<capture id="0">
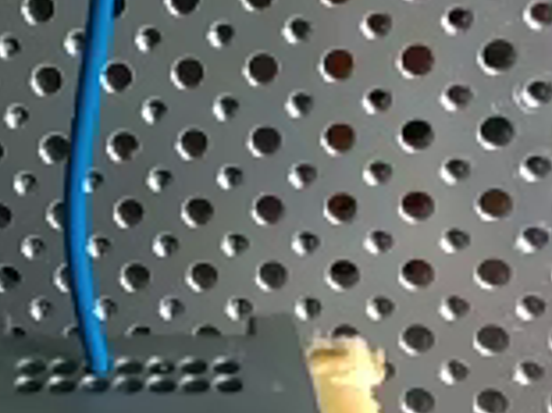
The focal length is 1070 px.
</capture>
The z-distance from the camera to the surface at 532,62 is 28.9 cm.
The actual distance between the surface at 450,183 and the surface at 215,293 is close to 7.3 cm.
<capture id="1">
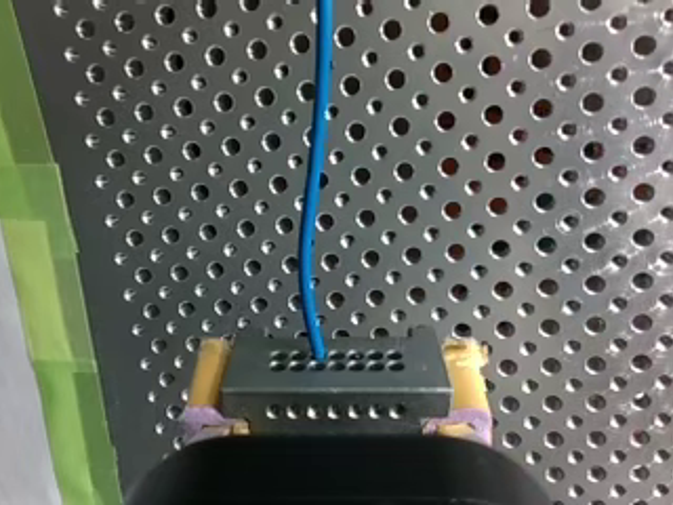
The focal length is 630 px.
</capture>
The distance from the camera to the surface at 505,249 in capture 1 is 29.9 cm.
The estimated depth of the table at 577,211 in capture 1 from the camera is 28.3 cm.
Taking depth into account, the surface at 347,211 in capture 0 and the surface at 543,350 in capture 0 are 6.7 cm apart.
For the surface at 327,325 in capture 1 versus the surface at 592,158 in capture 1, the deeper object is the surface at 327,325 in capture 1.
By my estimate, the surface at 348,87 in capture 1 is 28.8 cm from the camera.
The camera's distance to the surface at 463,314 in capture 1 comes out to 30.5 cm.
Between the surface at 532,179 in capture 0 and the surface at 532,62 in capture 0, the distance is 3.2 cm.
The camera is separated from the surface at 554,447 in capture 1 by 31.8 cm.
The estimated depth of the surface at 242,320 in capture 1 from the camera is 32.8 cm.
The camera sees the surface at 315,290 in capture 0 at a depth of 31.3 cm.
